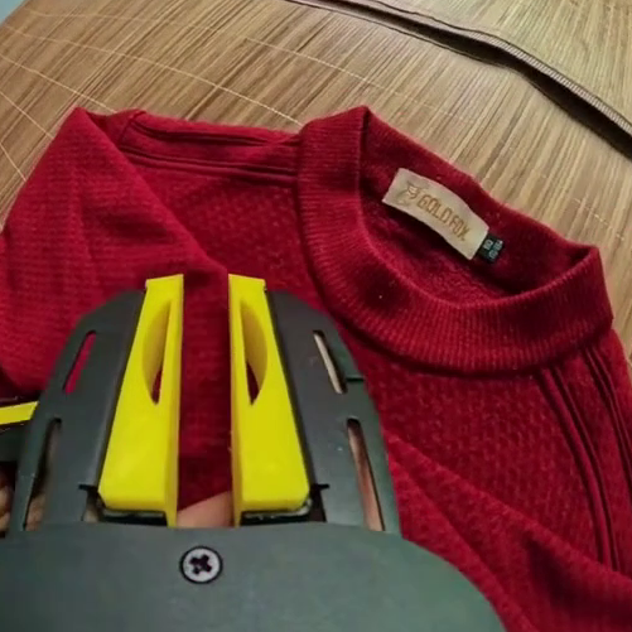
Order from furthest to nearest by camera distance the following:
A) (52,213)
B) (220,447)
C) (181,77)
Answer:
(181,77) → (52,213) → (220,447)

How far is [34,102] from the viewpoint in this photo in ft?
1.019

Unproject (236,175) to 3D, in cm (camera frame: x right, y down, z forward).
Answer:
(-5.0, -9.4, 22.1)

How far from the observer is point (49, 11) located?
40.0 cm

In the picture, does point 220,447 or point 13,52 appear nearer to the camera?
point 220,447

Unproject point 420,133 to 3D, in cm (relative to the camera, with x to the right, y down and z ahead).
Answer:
(7.6, -11.8, 21.9)

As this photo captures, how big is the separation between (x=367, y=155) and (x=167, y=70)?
0.231 m

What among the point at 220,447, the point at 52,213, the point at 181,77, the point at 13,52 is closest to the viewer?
the point at 220,447

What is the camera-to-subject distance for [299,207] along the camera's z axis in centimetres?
20.7

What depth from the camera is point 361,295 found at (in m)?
0.188

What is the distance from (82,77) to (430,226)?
424 mm

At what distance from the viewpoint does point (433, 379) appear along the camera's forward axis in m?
0.179

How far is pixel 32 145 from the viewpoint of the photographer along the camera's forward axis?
28.6 centimetres

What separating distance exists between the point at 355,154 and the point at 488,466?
18.6 centimetres

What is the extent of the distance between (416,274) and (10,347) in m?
0.287

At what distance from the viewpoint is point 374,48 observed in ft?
0.797

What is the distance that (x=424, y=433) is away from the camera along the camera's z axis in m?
0.175

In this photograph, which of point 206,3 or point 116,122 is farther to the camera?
point 206,3

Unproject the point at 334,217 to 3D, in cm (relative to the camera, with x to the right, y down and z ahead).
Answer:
(1.2, -5.6, 20.2)

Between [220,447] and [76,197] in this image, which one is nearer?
[220,447]

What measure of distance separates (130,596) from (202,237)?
21.0 cm

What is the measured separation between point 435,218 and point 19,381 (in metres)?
0.298

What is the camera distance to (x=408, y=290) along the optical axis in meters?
0.185
